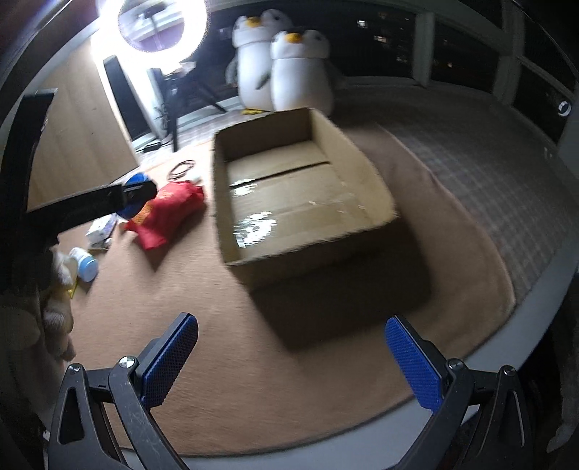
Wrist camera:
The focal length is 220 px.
- From where this photo was taken, how far away is the point at x=159, y=368 (m)? Number only.
= 0.067
- Depth to the point at x=424, y=275, please. Answer in m. Number only.
= 0.212
- whats closer to the camera the point at x=233, y=173 or the point at x=313, y=361
= point at x=313, y=361
- What distance is the point at x=333, y=440 from the camera at (m)? Number only.
= 0.144
- Where along the depth axis is the point at x=366, y=433, counting from the camera (m)? Number only.
= 0.143
- In the actual world, the point at x=366, y=433 is how far from the point at x=313, y=361 (m)? Number only.
= 0.091
- Give me the range from the camera to the point at x=186, y=236. Answer in m. Number only.
= 0.283
